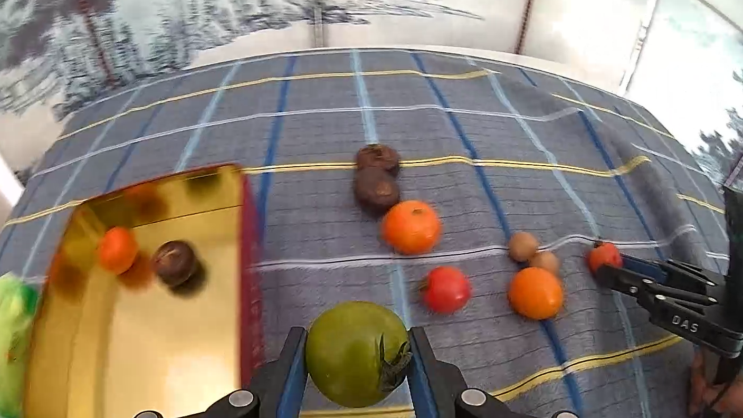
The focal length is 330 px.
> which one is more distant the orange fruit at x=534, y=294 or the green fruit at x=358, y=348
The orange fruit
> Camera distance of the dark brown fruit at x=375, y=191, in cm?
24.3 centimeters
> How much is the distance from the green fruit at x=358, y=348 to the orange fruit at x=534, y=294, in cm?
14.7 centimeters
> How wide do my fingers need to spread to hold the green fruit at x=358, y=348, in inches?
1.4 inches
